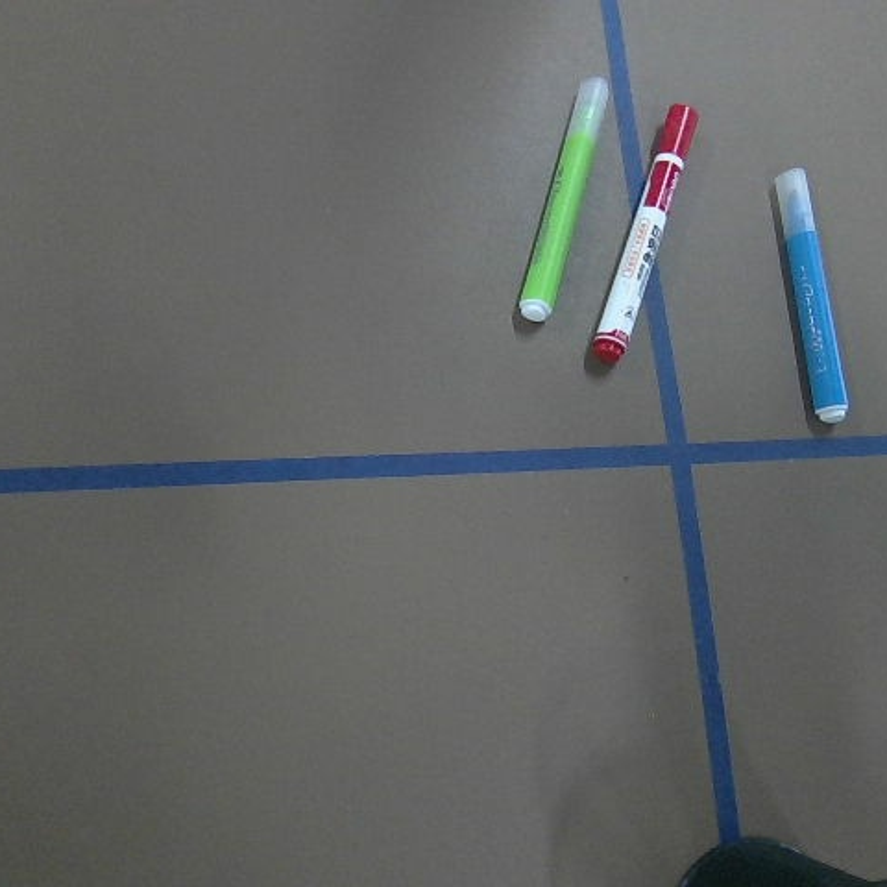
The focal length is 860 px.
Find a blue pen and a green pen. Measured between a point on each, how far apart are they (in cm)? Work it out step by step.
Blue pen: at (825, 370), depth ≈ 41.9 cm
Green pen: at (575, 161), depth ≈ 41.8 cm
Gap in the image plane ≈ 15.9 cm
Depth gap = 41.9 - 41.8 = 0.1 cm
Straight-line distance = sqrt(gap in the image plane^2 + depth gap^2) = sqrt(15.9^2 + 0.1^2) = 15.9 cm
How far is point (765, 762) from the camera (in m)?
0.38
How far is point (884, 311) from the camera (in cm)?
44.8
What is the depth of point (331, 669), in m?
0.35
